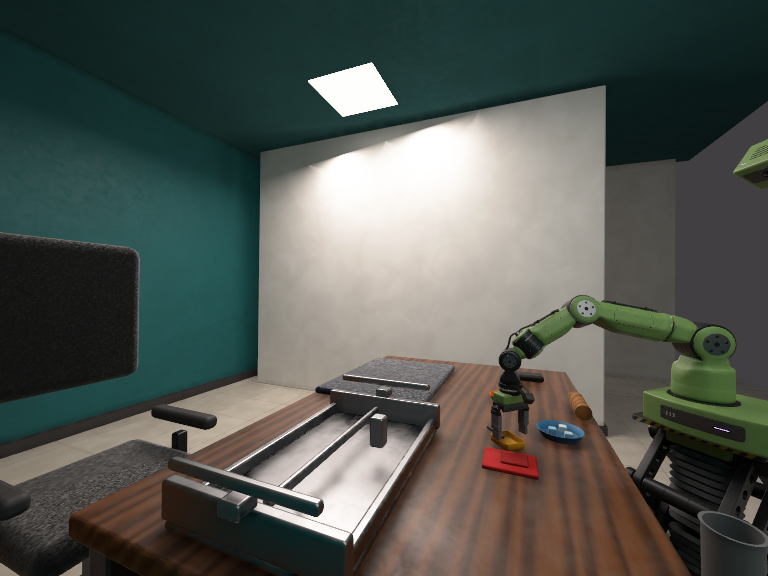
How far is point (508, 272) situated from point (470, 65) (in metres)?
1.78

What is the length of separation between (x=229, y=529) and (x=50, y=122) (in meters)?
3.54

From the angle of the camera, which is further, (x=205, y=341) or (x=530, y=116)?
(x=205, y=341)

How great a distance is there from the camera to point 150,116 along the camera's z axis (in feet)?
10.65

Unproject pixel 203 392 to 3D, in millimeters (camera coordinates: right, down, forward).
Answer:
(-2099, 1215, 3752)

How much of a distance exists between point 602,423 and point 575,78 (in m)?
2.96

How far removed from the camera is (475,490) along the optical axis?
0.77 m

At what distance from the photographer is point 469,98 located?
3073mm

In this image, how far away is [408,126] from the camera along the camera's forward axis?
343.2 cm

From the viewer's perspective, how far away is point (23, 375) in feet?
3.46

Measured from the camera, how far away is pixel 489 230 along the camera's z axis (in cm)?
311.1

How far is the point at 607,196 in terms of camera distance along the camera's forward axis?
4.69m

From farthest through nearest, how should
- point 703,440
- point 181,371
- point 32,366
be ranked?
point 181,371, point 32,366, point 703,440

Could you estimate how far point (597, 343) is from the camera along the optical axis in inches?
108.98

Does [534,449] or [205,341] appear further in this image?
[205,341]

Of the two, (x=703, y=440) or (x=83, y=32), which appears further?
(x=83, y=32)

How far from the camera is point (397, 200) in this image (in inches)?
136.66

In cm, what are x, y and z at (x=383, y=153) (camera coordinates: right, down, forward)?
(-0.5, -147.5, 353.8)

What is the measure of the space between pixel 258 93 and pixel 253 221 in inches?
73.37

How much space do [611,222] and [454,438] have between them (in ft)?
16.28

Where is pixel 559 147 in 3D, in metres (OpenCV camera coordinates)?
(1.573, -1.259, 2.892)

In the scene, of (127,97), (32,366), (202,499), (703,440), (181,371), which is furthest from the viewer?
(181,371)

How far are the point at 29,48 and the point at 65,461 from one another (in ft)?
10.04
